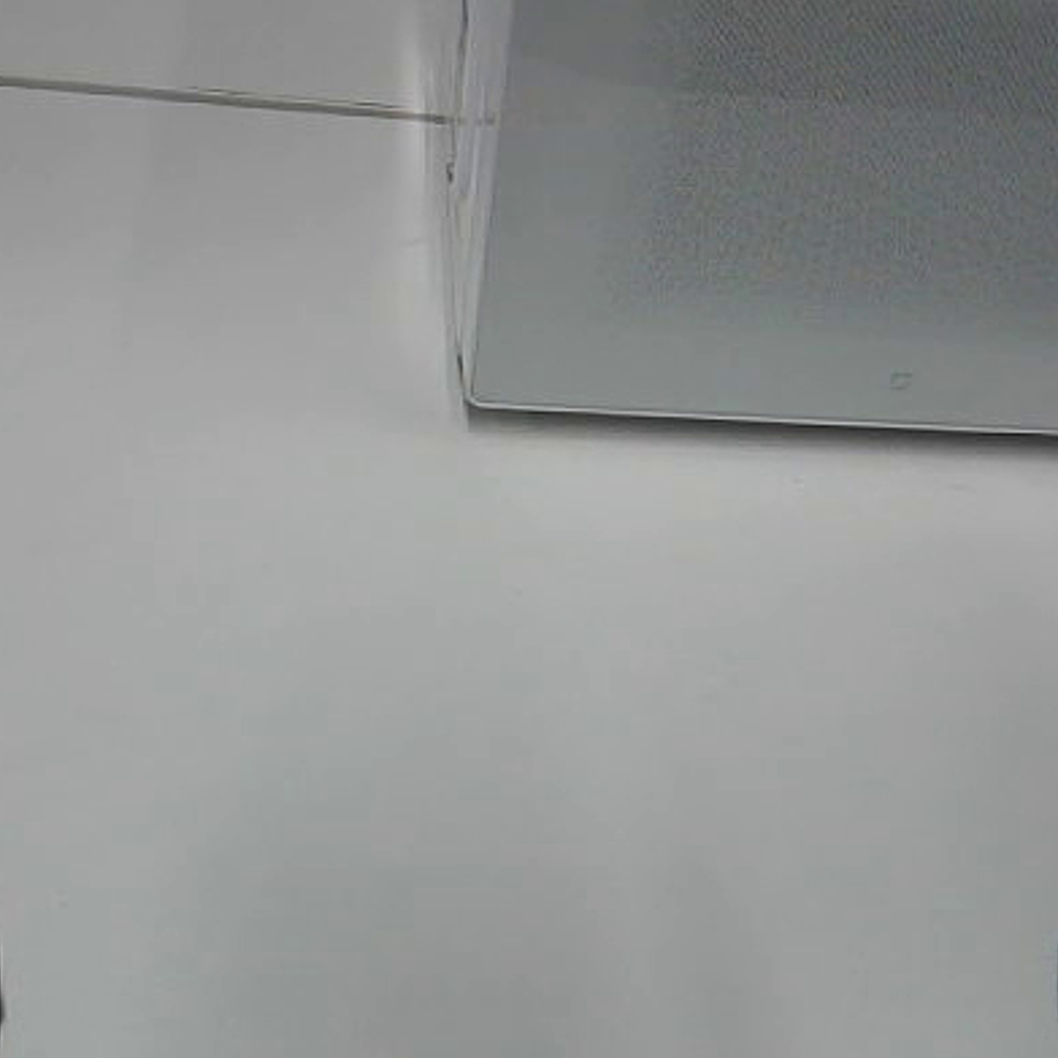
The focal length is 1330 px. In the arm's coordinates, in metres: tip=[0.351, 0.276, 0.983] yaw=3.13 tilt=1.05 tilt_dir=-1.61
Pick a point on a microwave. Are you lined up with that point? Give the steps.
Microwave: at (924, 198)
Where the gripper would land, going straight down: below the image
Error right in the image: about 0.152 m
Error up in the image: about 0.355 m
Image right, in the arm's axes = (cos(yaw), sin(yaw)) = (cos(3.13), sin(3.13)) = (-1.000, 0.012)
Image up, in the arm's axes = (-sin(yaw), cos(yaw)) = (-0.012, -1.000)
Move = error right * image right + error up * image up = 0.152 * (-1.000, 0.012) + 0.355 * (-0.012, -1.000) = (-0.156, -0.353) m
Goal = tip + move = (0.351, 0.276) + (-0.156, -0.353) = (0.195, -0.077) m
Length of the move = sqrt((-0.156)^2 + (-0.353)^2) = 0.386 m
Lined up (within 0.02 m)? 0.386 >= 0.02, so no
